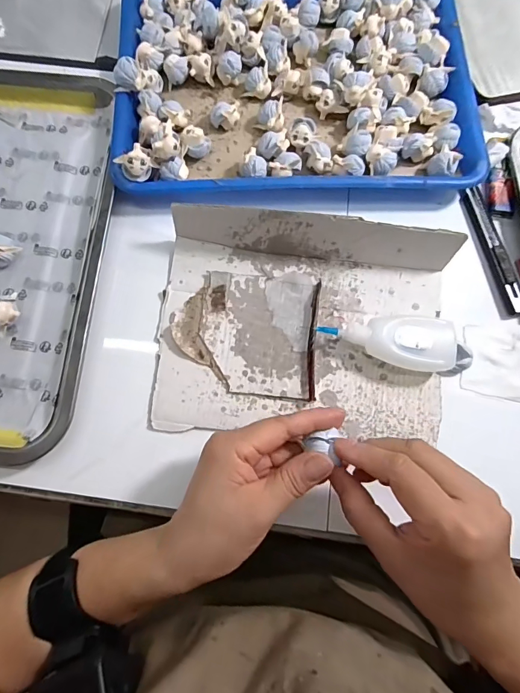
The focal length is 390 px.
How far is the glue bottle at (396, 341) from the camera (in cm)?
31.4
